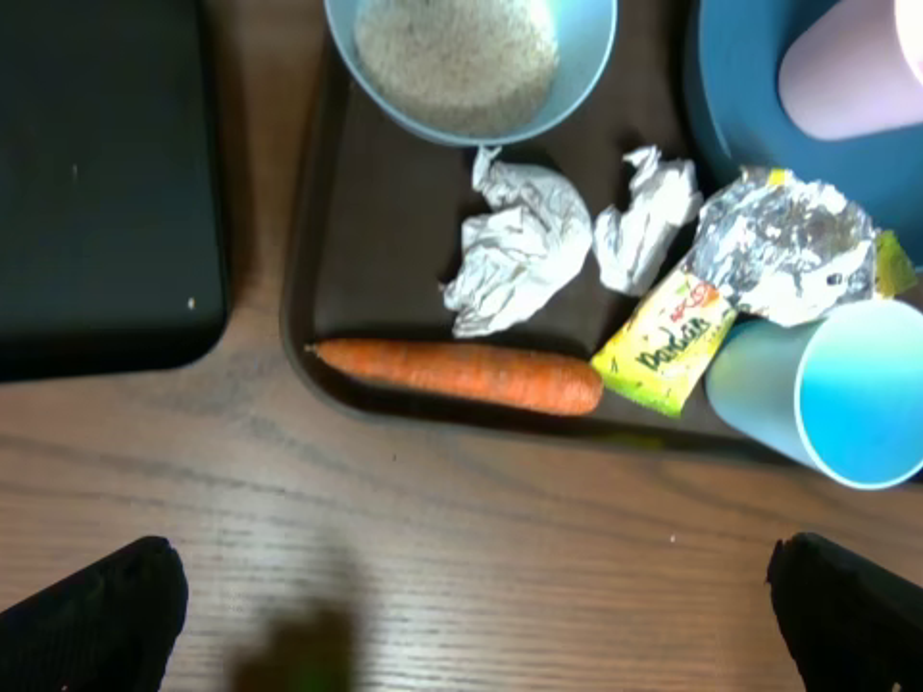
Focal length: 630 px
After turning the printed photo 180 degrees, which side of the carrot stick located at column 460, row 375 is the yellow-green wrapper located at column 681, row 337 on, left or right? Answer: Left
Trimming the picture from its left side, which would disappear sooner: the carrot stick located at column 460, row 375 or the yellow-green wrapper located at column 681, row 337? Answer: The carrot stick
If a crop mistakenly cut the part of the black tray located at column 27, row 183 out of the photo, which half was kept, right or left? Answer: Right
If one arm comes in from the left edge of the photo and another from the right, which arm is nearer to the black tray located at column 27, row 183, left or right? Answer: Left
